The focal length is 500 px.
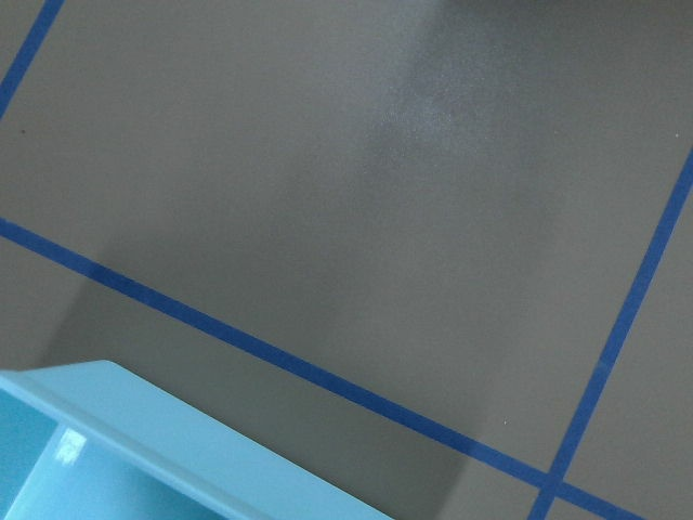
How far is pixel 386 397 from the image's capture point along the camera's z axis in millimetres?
298

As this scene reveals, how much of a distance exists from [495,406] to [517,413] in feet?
0.045

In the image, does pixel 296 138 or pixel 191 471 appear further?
pixel 296 138

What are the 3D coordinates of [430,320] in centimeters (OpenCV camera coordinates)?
(5.0, 3.7, 30.0)

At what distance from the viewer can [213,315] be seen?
29.8 centimetres

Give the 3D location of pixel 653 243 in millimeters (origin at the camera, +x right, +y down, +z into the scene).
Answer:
(188, -9, 305)

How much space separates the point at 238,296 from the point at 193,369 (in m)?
0.051

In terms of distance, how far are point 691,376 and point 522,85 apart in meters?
0.206

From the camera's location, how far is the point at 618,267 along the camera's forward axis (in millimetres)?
304

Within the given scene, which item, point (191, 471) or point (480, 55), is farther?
point (480, 55)

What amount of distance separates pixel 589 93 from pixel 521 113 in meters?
0.045

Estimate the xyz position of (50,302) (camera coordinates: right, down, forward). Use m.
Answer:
(-0.176, 0.026, 0.295)

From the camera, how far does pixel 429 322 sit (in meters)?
0.300

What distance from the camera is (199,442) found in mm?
247

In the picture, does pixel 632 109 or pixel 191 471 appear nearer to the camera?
pixel 191 471

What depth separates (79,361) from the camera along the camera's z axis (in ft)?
0.966

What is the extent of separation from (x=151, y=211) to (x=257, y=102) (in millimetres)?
92

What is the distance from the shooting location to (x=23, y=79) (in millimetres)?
300

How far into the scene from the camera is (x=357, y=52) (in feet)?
1.001

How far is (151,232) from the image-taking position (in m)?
0.298

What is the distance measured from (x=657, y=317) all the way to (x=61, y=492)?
0.370 m
